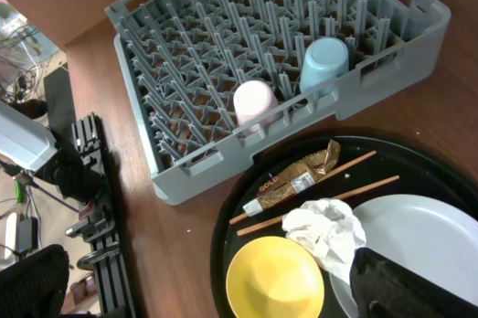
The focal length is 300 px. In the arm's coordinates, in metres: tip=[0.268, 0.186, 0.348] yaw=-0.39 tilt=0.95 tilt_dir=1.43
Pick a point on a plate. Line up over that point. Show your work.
Plate: pixel (422, 232)
Where the gripper would land: (295, 296)
Error right in the picture ≈ 0.164 m
Error up in the picture ≈ 0.071 m
Picture right, in the arm's axes = (cos(yaw), sin(yaw)) = (cos(-0.39), sin(-0.39)) = (0.925, -0.380)
Picture up, in the arm's axes = (-sin(yaw), cos(yaw)) = (0.380, 0.925)
Move = error right * picture right + error up * picture up = 0.164 * (0.925, -0.380) + 0.071 * (0.380, 0.925) = (0.179, 0.003) m
New position = tip + move = (0.268, 0.186) + (0.179, 0.003) = (0.447, 0.189) m
Distance to move = sqrt(0.179^2 + 0.003^2) = 0.179 m
Lined up to begin with (within 0.02 m)? 0.179 >= 0.02, so no
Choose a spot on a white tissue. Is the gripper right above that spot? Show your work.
White tissue: pixel (323, 227)
Where the gripper would land: (295, 296)
Error right in the picture ≈ 0.046 m
Error up in the picture ≈ 0.077 m
Picture right, in the arm's axes = (cos(yaw), sin(yaw)) = (cos(-0.39), sin(-0.39)) = (0.925, -0.380)
Picture up, in the arm's axes = (-sin(yaw), cos(yaw)) = (0.380, 0.925)
Move = error right * picture right + error up * picture up = 0.046 * (0.925, -0.380) + 0.077 * (0.380, 0.925) = (0.072, 0.054) m
New position = tip + move = (0.268, 0.186) + (0.072, 0.054) = (0.340, 0.240) m
Distance to move = sqrt(0.072^2 + 0.054^2) = 0.090 m
Lined up (within 0.02 m)? 0.090 >= 0.02, so no
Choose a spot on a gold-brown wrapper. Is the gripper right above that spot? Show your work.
Gold-brown wrapper: pixel (316, 164)
Where the gripper would land: (295, 296)
Error right in the picture ≈ 0.053 m
Error up in the picture ≈ 0.178 m
Picture right, in the arm's axes = (cos(yaw), sin(yaw)) = (cos(-0.39), sin(-0.39)) = (0.925, -0.380)
Picture up, in the arm's axes = (-sin(yaw), cos(yaw)) = (0.380, 0.925)
Move = error right * picture right + error up * picture up = 0.053 * (0.925, -0.380) + 0.178 * (0.380, 0.925) = (0.117, 0.145) m
New position = tip + move = (0.268, 0.186) + (0.117, 0.145) = (0.385, 0.331) m
Distance to move = sqrt(0.117^2 + 0.145^2) = 0.186 m
Lined up (within 0.02 m)? 0.186 >= 0.02, so no
